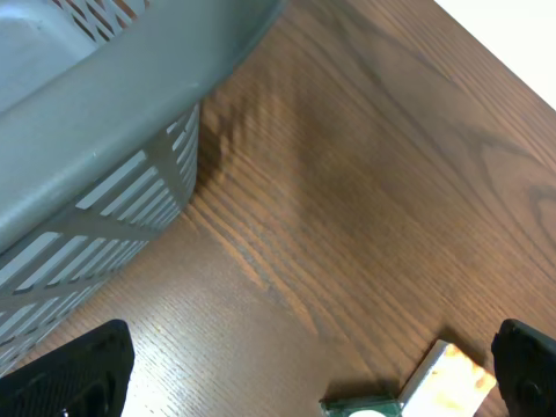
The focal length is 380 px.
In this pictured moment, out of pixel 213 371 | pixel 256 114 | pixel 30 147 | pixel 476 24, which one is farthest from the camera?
pixel 476 24

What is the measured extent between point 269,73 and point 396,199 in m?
0.17

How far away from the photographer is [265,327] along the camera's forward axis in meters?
0.32

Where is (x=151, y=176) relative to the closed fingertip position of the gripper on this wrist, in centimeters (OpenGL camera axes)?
(-5.9, 4.7, -6.3)

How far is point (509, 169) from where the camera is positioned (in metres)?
0.37

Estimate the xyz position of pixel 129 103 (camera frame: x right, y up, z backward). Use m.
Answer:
(-0.032, 0.023, -0.085)

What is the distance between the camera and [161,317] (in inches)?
12.50

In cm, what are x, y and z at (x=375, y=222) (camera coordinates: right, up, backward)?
(9.2, -1.4, -34.8)

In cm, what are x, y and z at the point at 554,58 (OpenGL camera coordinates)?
(27.4, 14.9, -34.8)

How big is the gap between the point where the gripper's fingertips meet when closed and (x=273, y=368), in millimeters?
245

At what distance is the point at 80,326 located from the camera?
0.31 m

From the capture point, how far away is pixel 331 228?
0.34m

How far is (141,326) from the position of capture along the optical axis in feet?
1.03

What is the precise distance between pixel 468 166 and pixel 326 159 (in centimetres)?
14.9

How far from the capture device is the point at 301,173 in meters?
0.35

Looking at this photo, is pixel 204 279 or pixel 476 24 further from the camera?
pixel 476 24

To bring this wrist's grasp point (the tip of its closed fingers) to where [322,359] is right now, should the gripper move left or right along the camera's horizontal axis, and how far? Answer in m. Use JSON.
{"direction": "right", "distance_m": 0.032}

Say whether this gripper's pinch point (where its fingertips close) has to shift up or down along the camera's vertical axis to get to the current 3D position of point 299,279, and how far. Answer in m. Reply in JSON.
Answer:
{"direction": "down", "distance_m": 0.029}

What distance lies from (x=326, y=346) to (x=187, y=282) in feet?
0.43

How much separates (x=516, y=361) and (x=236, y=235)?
0.27 metres

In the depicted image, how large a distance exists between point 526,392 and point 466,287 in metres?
0.30

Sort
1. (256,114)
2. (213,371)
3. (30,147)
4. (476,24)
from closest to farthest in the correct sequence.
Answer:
(30,147) → (213,371) → (256,114) → (476,24)

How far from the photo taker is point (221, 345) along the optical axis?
1.043ft

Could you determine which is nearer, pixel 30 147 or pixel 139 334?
pixel 30 147

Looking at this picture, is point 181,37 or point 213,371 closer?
point 181,37

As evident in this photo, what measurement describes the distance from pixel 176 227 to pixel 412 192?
22.2 centimetres

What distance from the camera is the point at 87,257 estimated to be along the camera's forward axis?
18.3cm
